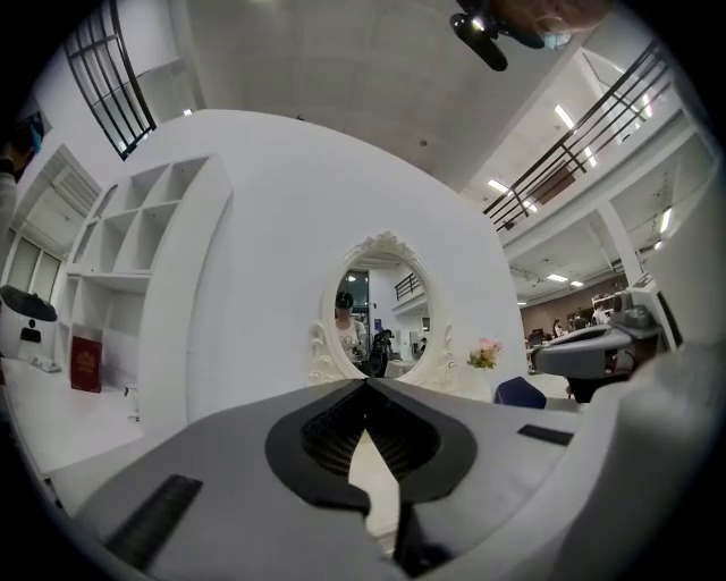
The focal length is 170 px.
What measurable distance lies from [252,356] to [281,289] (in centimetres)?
29.2

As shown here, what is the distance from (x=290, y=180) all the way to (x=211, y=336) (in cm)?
91.2

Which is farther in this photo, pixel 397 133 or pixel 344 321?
pixel 397 133

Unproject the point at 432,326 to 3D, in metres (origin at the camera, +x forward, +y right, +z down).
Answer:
(0.770, 0.330, 0.169)

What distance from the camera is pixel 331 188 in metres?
0.911

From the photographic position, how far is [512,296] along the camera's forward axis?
1001mm

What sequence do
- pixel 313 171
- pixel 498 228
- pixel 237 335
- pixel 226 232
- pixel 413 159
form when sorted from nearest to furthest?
pixel 237 335 → pixel 226 232 → pixel 313 171 → pixel 498 228 → pixel 413 159

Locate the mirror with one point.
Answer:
[379, 305]

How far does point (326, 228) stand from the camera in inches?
32.06

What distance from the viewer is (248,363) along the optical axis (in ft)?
1.823

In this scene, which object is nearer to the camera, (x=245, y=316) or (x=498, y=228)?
(x=245, y=316)

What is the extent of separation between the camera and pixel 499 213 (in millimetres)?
2979

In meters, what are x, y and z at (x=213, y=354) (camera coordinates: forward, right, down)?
(0.526, -0.589, 0.253)

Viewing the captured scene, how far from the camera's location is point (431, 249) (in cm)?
93.1

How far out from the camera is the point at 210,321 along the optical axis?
559mm

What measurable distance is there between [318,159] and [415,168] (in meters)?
0.777

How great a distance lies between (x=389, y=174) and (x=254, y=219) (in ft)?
3.089

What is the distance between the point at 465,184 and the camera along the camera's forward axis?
375.6cm
